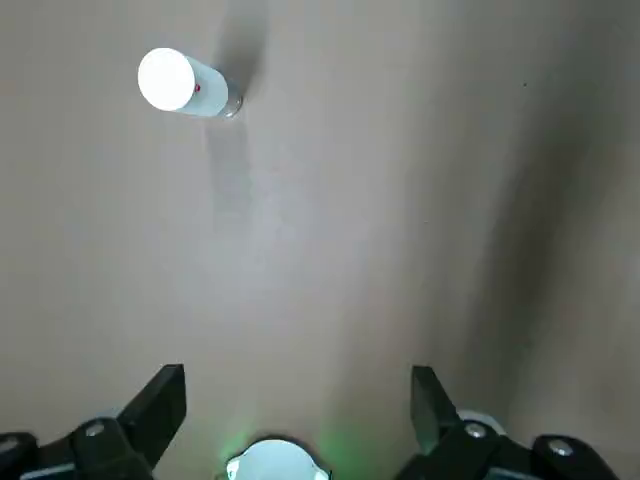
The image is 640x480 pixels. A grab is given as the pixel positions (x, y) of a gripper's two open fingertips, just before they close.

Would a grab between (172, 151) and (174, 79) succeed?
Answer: No

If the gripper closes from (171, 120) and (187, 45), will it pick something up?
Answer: Yes

